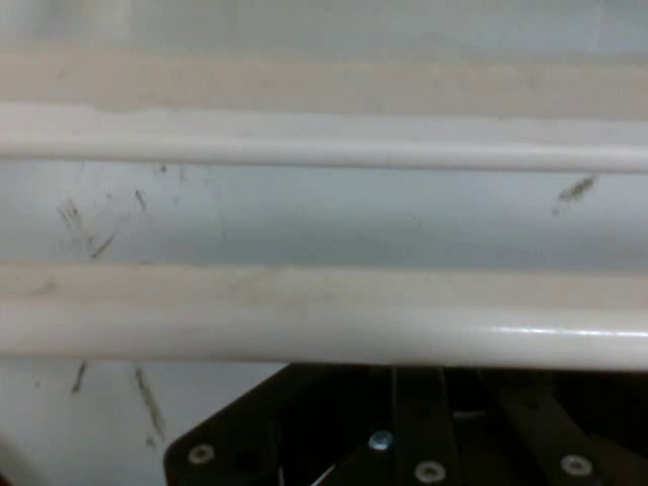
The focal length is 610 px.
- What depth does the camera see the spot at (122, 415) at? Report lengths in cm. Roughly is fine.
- 22 cm
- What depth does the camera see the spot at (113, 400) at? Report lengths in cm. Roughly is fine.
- 22 cm
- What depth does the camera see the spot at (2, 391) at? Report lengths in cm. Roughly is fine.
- 22 cm
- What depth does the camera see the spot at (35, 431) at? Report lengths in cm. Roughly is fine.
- 22 cm
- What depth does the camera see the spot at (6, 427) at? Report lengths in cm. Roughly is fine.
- 22 cm
